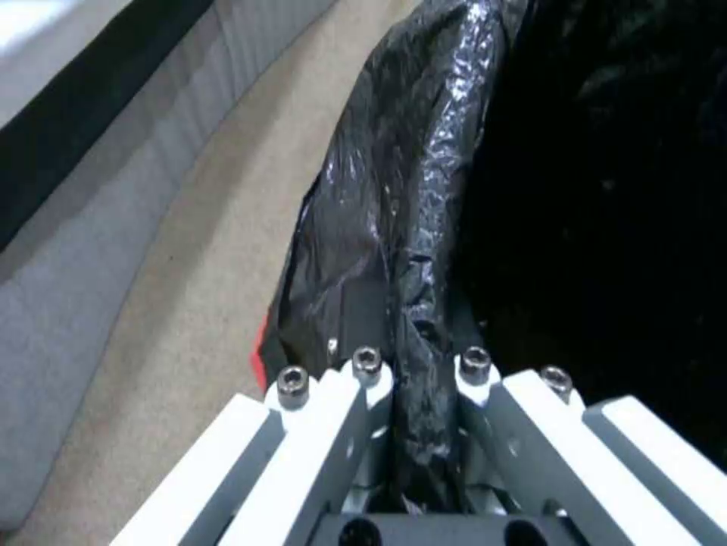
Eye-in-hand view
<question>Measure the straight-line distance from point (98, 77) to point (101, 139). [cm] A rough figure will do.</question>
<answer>10</answer>
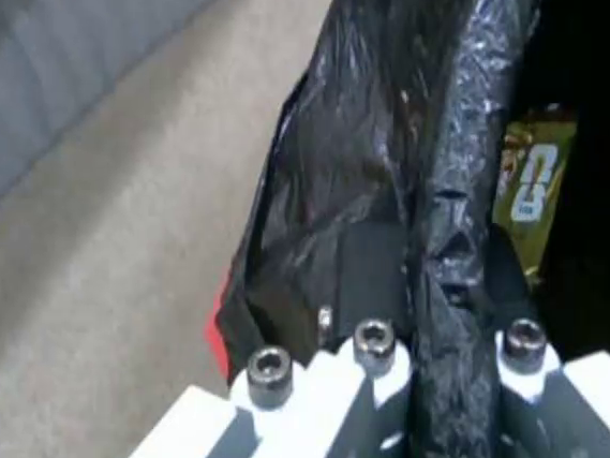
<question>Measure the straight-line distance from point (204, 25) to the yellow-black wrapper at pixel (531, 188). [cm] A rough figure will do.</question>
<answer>55</answer>
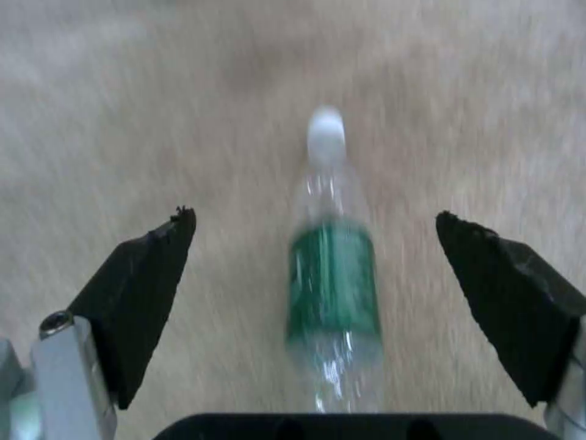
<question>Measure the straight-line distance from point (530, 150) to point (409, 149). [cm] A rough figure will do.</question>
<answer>13</answer>
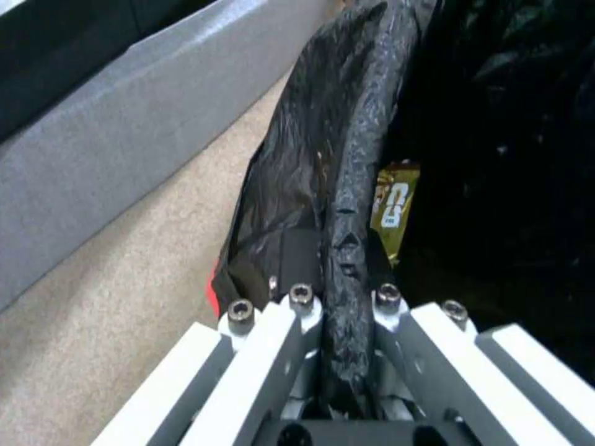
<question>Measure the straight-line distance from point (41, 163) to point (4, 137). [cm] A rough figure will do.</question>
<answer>5</answer>
